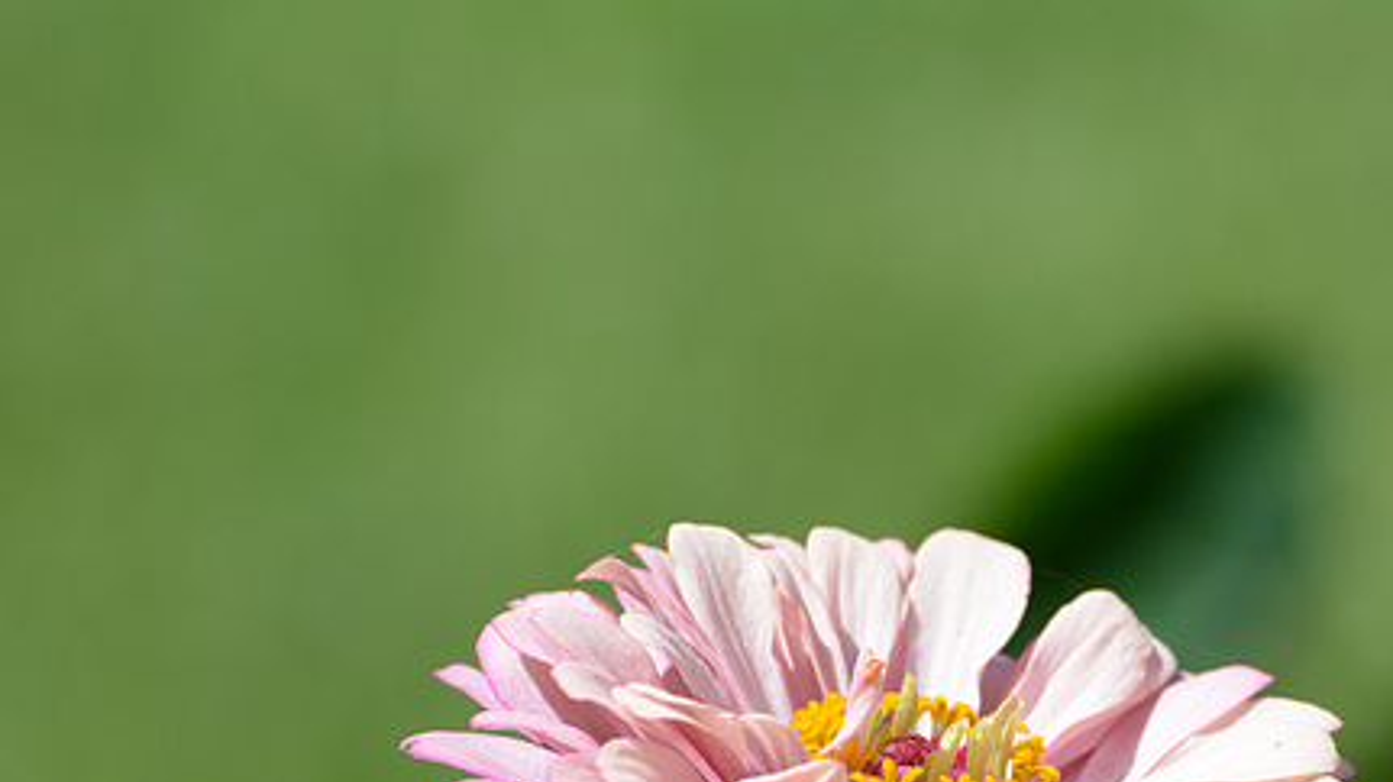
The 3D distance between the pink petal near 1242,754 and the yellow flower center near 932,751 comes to 3.6 centimeters.
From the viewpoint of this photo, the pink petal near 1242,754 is 28.3 centimeters away.
